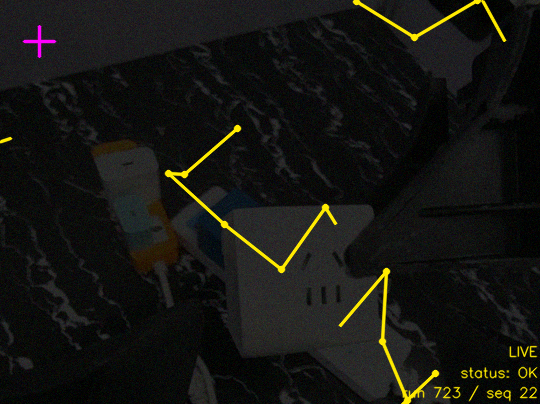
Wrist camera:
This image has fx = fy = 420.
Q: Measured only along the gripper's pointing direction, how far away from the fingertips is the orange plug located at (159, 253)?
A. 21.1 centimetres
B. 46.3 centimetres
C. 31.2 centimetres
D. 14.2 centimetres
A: A
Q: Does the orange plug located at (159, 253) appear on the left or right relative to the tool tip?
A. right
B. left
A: B
